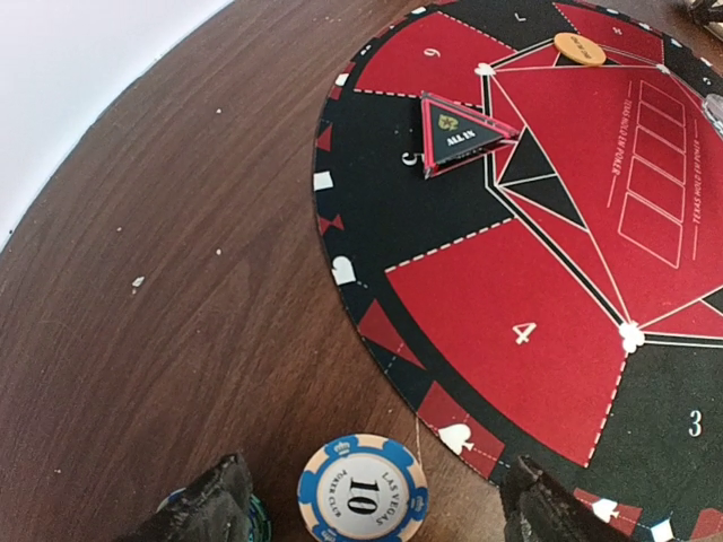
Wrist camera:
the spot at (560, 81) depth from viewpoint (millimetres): 239
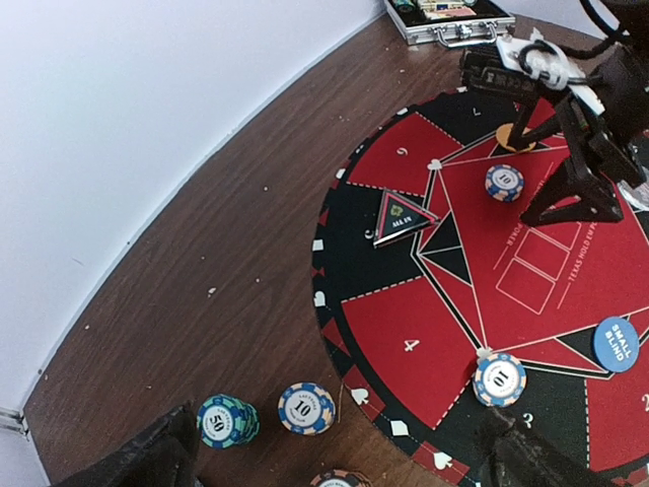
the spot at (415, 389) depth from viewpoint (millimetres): 249
